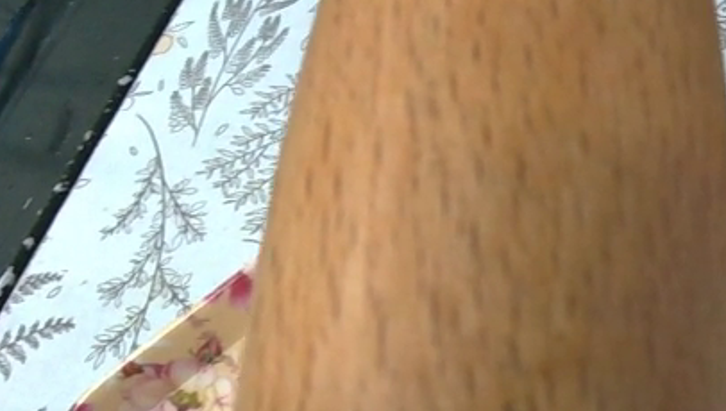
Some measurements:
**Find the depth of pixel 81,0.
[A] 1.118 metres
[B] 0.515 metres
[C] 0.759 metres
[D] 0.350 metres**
[D]

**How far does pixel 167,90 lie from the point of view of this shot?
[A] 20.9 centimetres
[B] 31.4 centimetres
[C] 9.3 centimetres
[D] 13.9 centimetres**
[B]

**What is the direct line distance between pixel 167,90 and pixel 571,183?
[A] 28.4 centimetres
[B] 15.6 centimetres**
[A]

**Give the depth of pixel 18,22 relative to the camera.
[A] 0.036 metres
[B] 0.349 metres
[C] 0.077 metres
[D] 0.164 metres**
[B]

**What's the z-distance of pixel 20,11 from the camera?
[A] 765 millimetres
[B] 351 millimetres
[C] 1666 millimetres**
[B]

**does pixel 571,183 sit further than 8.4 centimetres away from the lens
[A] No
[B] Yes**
[A]

